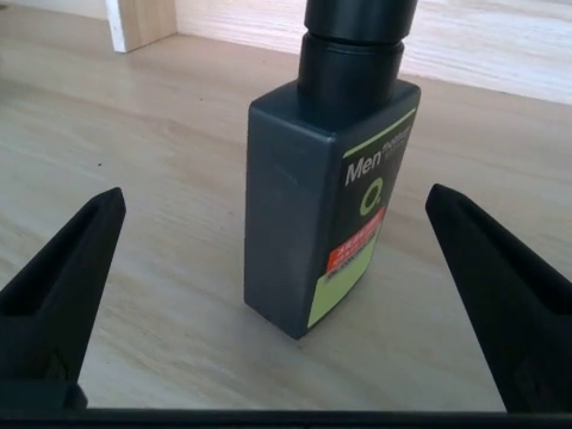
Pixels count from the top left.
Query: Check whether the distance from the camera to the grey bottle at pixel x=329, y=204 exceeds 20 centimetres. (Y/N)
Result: N
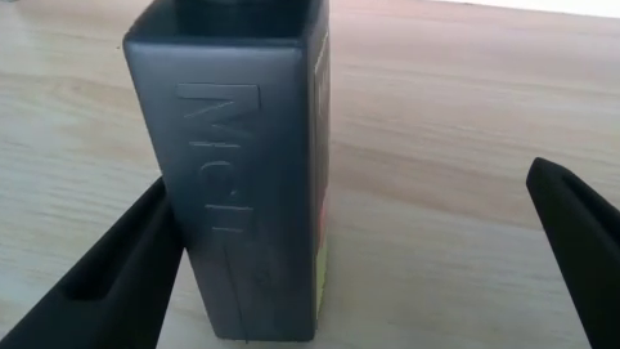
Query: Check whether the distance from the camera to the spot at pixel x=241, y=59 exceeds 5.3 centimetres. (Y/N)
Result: Y
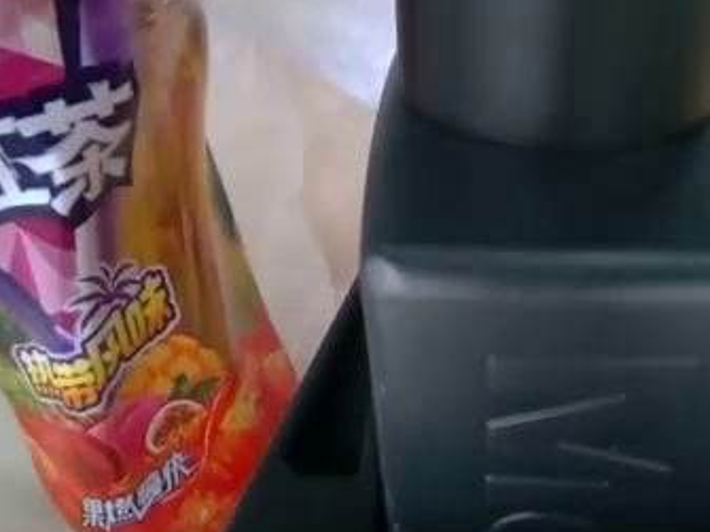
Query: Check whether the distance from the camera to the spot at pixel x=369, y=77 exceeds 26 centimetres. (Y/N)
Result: N
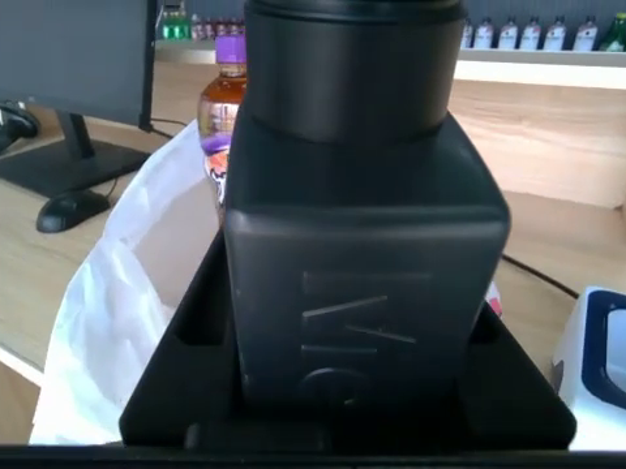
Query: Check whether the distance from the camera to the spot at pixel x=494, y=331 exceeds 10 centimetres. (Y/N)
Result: N
